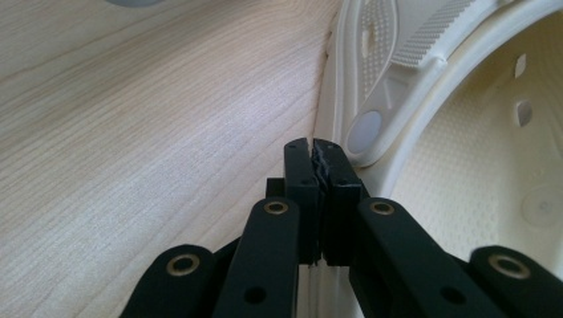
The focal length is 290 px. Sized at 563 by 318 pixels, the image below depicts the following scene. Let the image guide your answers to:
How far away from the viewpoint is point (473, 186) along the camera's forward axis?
165 millimetres

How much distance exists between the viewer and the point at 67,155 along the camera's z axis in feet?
0.41

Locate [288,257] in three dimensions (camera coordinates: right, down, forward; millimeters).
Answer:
(1, 20, 58)

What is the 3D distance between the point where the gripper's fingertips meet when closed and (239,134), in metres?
0.05

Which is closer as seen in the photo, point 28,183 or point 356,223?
point 356,223

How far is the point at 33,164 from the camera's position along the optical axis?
12.2 cm

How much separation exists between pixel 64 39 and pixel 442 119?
0.687 ft

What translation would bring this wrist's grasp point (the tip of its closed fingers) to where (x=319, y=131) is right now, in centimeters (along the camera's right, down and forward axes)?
(0.9, -1.6, 3.3)

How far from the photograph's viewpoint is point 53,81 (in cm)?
13.3

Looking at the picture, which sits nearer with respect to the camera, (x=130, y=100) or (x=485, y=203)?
(x=130, y=100)

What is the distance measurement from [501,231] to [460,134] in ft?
0.20

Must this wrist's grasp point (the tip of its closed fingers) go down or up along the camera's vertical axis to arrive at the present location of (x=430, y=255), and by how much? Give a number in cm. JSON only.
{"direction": "down", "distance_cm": 1.7}

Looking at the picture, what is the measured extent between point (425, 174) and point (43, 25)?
20.8 cm

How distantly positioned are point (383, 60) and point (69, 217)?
0.14 meters

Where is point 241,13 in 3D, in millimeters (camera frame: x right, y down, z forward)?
(-23, -83, 164)

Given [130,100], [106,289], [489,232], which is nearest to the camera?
[106,289]

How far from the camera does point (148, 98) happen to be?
14.0cm

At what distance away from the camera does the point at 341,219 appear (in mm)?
80

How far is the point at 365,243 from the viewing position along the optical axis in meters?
0.07

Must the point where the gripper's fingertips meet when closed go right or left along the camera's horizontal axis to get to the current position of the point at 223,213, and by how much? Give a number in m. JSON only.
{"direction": "left", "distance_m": 0.037}

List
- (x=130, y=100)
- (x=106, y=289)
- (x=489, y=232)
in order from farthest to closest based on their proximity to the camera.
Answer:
(x=489, y=232) > (x=130, y=100) > (x=106, y=289)

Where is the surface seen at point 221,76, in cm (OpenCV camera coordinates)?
(-3.2, -4.4, 15.1)

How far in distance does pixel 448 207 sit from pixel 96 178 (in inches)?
6.84

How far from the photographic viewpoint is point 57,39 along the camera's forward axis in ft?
0.45

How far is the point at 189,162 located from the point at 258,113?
0.04 m

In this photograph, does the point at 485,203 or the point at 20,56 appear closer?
the point at 20,56

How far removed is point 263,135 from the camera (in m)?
0.15
